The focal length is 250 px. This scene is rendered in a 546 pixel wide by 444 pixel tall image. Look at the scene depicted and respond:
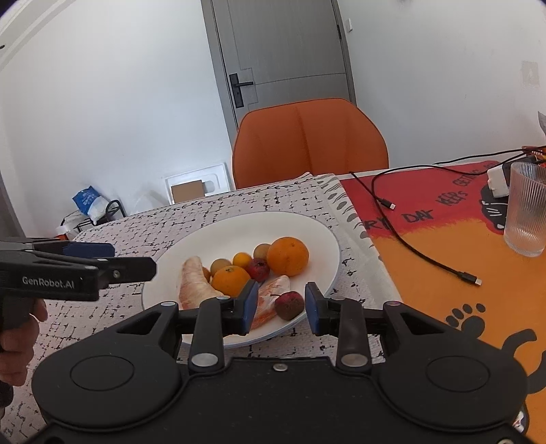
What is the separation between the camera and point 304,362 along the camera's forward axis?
5.7cm

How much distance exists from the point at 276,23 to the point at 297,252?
1698 mm

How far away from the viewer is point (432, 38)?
1.930 feet

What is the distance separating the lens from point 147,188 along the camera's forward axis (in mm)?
1752

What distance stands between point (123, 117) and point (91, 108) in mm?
334

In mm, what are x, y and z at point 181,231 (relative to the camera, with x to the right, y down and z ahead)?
(-171, 10, 418)

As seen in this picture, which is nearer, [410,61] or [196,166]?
[410,61]

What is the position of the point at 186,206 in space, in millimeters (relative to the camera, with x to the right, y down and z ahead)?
(-202, -42, 525)

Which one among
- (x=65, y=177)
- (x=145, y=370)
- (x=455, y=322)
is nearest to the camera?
(x=145, y=370)

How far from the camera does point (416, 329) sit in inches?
2.88

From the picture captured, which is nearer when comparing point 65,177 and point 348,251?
point 348,251

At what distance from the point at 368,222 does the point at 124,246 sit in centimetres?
42.0

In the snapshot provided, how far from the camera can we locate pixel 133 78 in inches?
53.52

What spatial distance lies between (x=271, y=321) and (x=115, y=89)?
1.98 meters

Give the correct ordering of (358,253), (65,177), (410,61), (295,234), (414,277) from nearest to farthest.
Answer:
(414,277) < (358,253) < (295,234) < (410,61) < (65,177)

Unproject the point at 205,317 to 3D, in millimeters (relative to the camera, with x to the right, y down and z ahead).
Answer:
(-25, 31, 78)

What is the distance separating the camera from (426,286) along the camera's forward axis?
0.22 meters

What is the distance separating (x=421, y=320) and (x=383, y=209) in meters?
0.32

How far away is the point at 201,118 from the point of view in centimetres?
156.2

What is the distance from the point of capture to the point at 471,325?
0.17 meters

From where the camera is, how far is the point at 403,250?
0.28m

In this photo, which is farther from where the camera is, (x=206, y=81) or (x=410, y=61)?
(x=206, y=81)

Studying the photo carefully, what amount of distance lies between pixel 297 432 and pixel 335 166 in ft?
2.64
